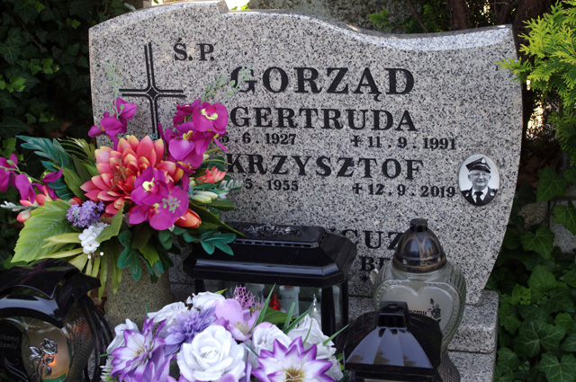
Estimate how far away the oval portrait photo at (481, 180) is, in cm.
198.8
